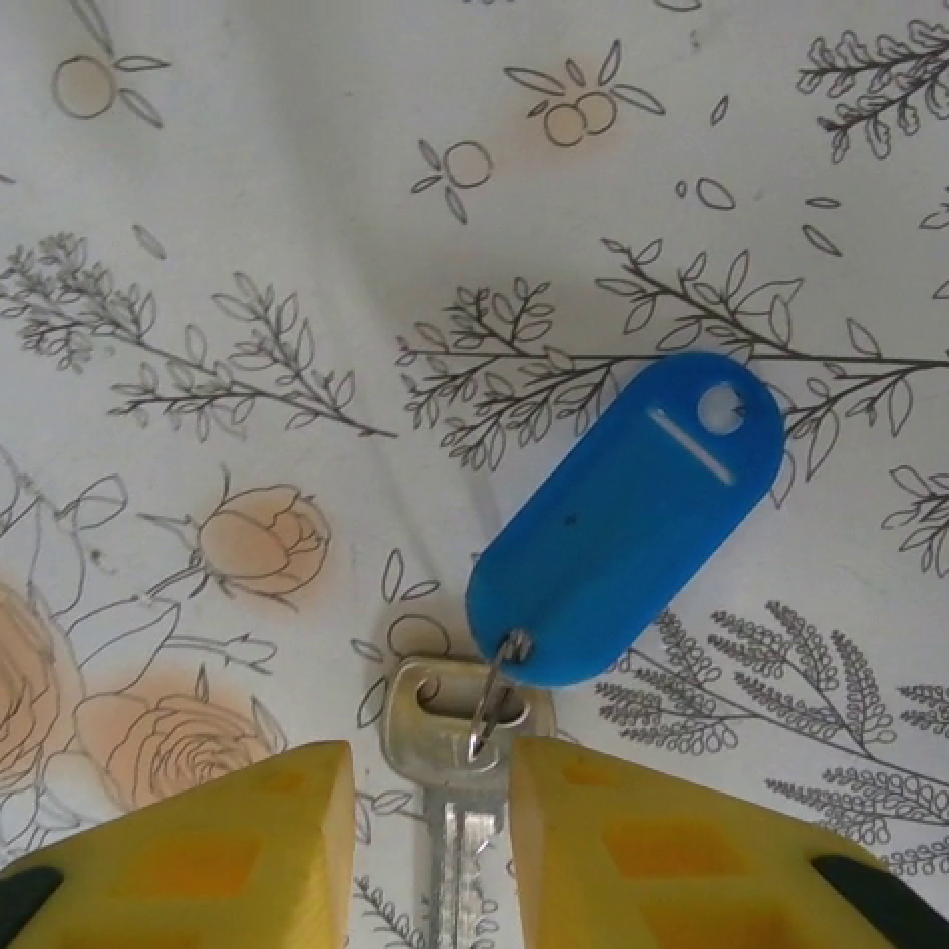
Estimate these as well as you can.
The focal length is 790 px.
Input: Could you tell me how long the blue-headed key at x=647, y=496 is in the real world?
[A] 5 cm [B] 3 cm
Output: [A]
Input: Give your best guess for how wide the blue-headed key at x=647, y=496 is.
Output: 2 cm.
Input: What is the distance between the camera and the silver key at x=432, y=697?
[A] 3 cm [B] 11 cm [C] 6 cm
Output: [B]
Input: Work out how far the blue-headed key at x=647, y=496 is from the camera's viewpoint.
[A] 10 cm [B] 6 cm [C] 17 cm [D] 30 cm
Output: [A]
